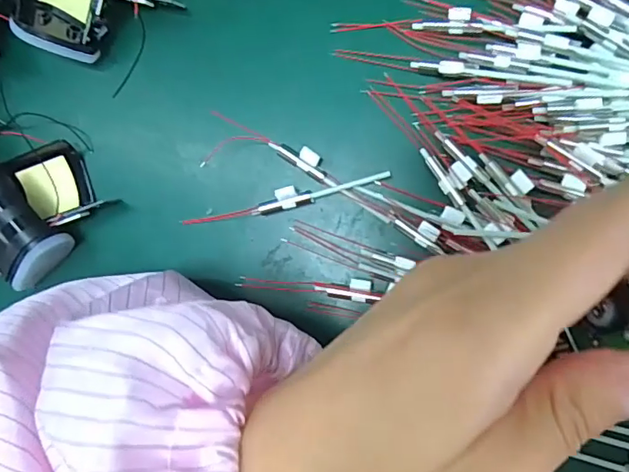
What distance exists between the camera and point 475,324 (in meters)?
0.098

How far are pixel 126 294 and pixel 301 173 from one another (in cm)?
8.7

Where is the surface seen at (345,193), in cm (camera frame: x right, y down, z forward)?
(1.3, -1.8, 21.1)

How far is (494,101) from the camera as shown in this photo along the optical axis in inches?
7.52

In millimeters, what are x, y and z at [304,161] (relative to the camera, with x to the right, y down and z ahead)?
(-4, -31, 210)

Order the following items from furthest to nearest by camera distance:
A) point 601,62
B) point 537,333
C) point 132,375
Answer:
1. point 601,62
2. point 132,375
3. point 537,333

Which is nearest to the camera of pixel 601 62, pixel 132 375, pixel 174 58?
pixel 132 375

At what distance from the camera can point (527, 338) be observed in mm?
97

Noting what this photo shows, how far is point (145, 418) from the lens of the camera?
0.119 m

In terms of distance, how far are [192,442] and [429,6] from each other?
182mm

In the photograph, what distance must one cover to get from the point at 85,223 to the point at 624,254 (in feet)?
0.691

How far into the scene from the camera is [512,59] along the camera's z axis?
193 mm

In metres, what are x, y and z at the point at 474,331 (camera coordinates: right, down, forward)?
(0.031, 0.018, 0.098)

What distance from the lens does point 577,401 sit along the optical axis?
0.109 meters

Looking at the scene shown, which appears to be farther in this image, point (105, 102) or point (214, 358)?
point (105, 102)

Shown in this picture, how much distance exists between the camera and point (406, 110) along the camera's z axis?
20.8 cm

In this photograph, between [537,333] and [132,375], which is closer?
[537,333]

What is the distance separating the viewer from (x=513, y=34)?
0.192 m

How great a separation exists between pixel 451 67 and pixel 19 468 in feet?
0.640

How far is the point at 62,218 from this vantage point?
216 mm

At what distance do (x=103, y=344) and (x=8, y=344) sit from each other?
5.3 cm

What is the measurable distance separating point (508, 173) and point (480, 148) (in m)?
0.014

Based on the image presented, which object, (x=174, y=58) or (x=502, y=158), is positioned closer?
(x=502, y=158)
